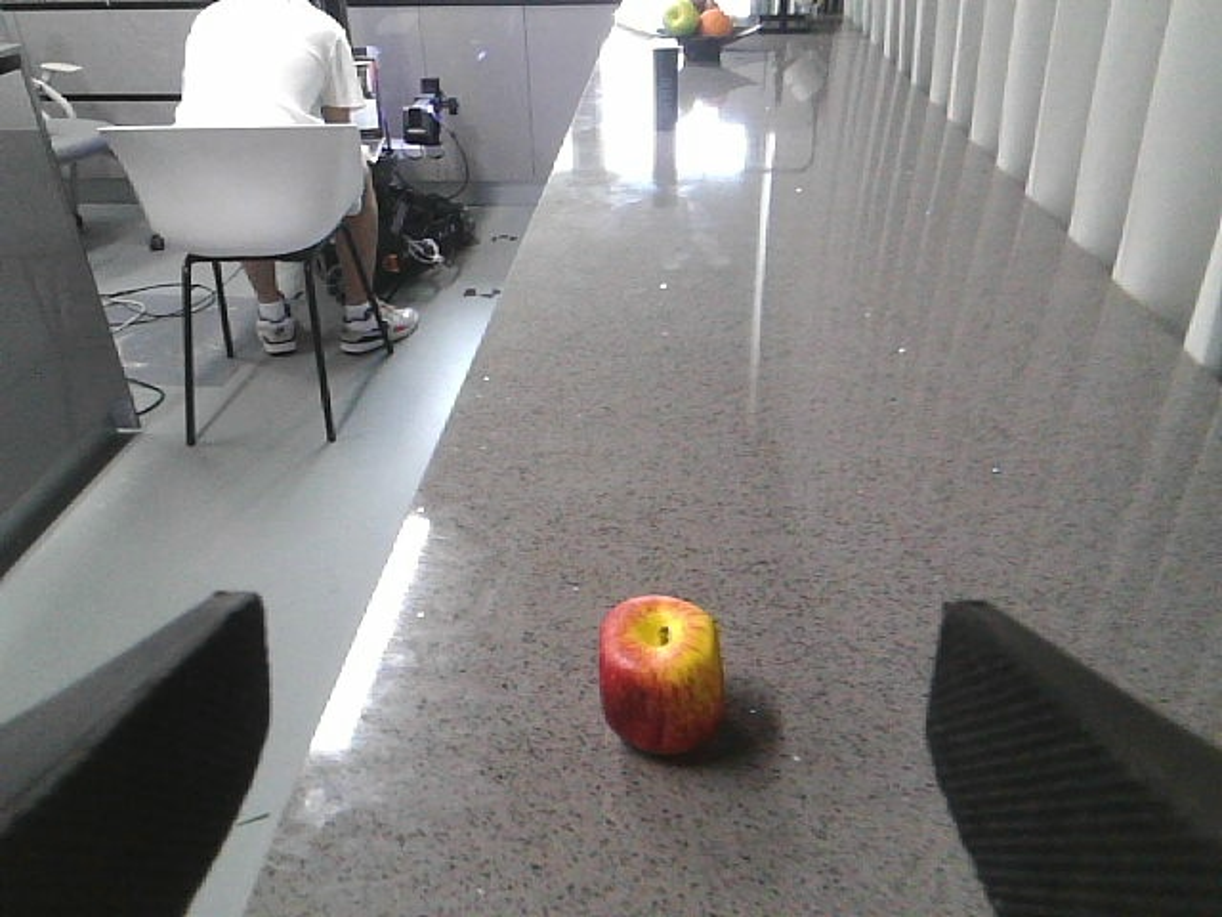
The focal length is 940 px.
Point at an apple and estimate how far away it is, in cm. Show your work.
Location: (659, 650)
Edges: (662, 597), (662, 753)
Size in pixels = 753 - 597 = 156 px
True size ~ 7.8 cm
Distance = focal length * true size / size in pixels = 940 * 7.8 / 156 = 47.0 cm
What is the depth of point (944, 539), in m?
0.642
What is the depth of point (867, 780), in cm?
47.6
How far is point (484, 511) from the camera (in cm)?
68.6
